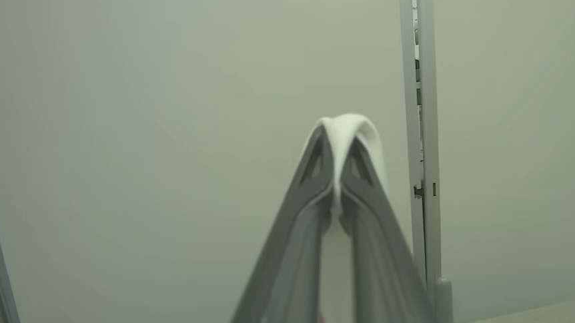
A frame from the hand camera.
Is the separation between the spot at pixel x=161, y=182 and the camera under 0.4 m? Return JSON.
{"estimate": false}

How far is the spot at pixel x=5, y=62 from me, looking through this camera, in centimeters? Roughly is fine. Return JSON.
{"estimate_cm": 70}

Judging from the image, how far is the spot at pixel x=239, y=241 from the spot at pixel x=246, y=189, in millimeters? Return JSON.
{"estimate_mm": 128}

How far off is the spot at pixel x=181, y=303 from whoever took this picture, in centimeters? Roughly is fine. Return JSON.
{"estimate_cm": 85}

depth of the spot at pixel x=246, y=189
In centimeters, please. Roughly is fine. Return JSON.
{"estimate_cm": 79}

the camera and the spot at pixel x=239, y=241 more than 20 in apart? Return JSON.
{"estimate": true}

